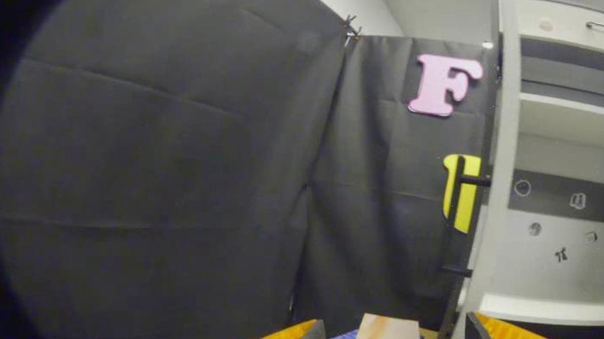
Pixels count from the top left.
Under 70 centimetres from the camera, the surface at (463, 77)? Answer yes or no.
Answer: no
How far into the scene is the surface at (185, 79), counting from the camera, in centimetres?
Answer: The surface at (185, 79) sits about 71.4 centimetres away.
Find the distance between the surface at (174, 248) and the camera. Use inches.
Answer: It's about 27.5 inches away.
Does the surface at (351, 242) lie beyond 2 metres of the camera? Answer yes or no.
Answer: no
